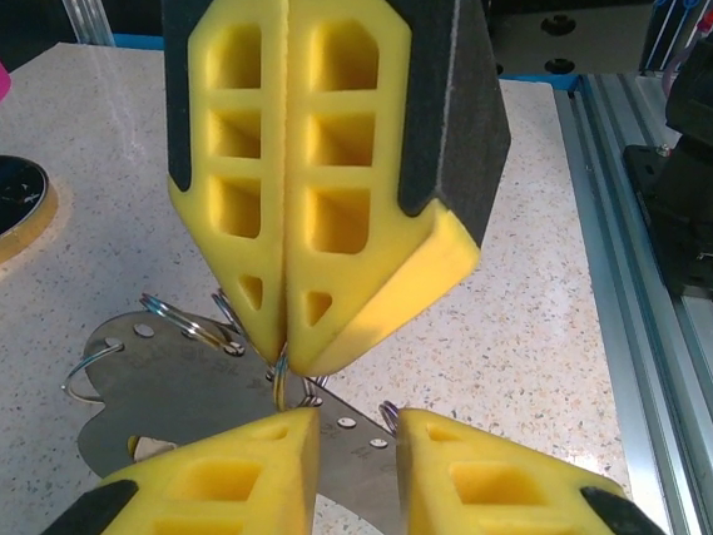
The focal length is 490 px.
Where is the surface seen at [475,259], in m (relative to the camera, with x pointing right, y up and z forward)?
(0.022, 0.001, 0.091)

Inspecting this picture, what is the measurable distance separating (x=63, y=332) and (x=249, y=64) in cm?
32.6

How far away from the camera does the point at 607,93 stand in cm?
58.9

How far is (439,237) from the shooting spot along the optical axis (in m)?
0.070

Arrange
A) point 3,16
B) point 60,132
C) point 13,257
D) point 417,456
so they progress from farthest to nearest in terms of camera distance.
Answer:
point 3,16 > point 60,132 > point 13,257 > point 417,456

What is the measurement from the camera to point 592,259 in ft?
1.287

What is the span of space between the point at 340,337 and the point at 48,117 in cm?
61.7

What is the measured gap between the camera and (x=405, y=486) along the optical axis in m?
0.081

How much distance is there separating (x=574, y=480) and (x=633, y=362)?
0.302 m

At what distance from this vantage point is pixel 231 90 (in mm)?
77

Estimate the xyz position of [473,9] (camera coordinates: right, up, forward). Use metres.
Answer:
(0.016, 0.036, 0.067)

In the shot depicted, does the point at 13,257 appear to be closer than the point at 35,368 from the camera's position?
No

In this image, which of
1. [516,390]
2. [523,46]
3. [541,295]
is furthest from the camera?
[541,295]

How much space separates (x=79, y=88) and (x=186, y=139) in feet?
2.107

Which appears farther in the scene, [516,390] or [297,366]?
[516,390]

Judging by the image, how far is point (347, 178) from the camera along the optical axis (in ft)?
0.236

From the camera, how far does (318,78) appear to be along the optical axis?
0.073 m

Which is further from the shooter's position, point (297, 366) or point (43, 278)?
point (43, 278)

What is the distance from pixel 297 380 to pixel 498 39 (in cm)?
8.4

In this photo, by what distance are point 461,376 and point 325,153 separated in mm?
263

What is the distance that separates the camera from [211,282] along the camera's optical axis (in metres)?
0.370

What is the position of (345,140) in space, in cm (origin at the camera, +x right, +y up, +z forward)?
(-0.2, 2.0, 7.7)

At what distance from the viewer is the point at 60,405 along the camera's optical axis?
0.978 ft
